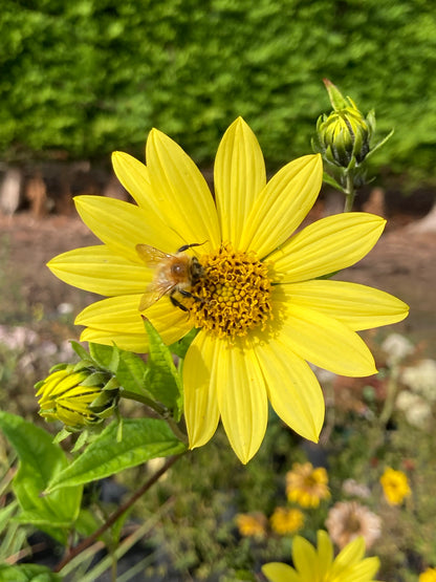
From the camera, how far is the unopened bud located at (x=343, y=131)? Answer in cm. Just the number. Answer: 16.5
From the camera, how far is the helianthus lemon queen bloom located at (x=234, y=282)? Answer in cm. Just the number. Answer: 17.6
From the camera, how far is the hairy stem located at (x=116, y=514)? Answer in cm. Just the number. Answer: 17.9
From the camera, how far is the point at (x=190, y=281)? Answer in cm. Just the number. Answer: 17.8
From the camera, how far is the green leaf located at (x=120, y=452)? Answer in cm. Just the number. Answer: 16.5
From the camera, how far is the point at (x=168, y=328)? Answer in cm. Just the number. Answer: 17.3
